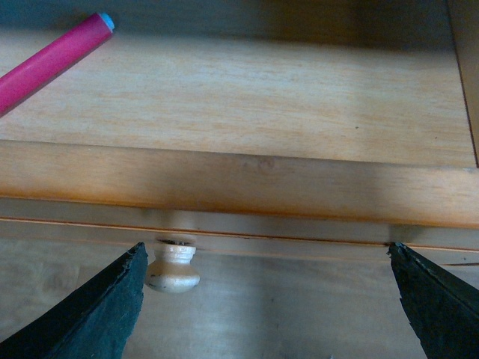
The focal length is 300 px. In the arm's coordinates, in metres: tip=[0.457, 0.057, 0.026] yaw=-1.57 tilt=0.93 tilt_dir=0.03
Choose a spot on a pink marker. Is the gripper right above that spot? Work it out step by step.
Pink marker: at (67, 50)
Where the gripper would land: (263, 249)
Gap right in the picture ~ -0.114 m
Gap up in the picture ~ 0.122 m
Picture right, in the arm's axes = (cos(yaw), sin(yaw)) = (cos(-1.57), sin(-1.57)) = (0.001, -1.000)
Picture up, in the arm's axes = (-sin(yaw), cos(yaw)) = (1.000, 0.001)
Move = gap right * picture right + gap up * picture up = -0.114 * (0.001, -1.000) + 0.122 * (1.000, 0.001) = (0.122, 0.114) m
New position = tip + move = (0.457, 0.057) + (0.122, 0.114) = (0.579, 0.171) m
Distance to move = sqrt(0.122**2 + 0.114**2) = 0.167 m
Lined up (within 0.02 m)? 0.167 >= 0.02, so no
